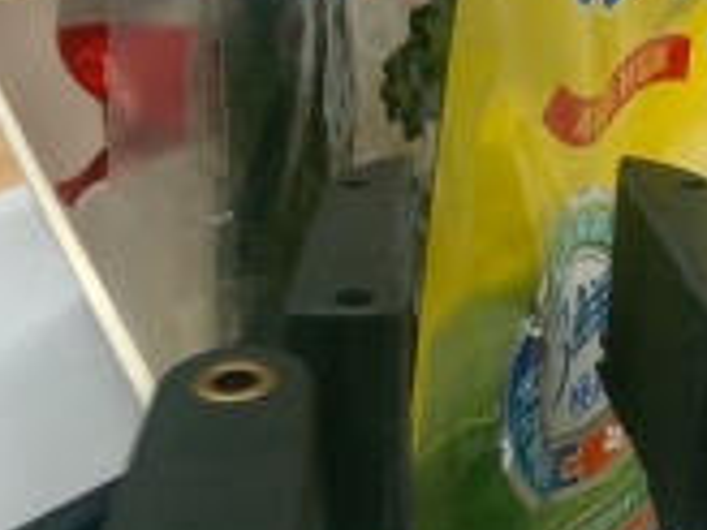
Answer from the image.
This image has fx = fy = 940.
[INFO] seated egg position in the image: Not in frame
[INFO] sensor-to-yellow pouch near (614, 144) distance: 109 millimetres
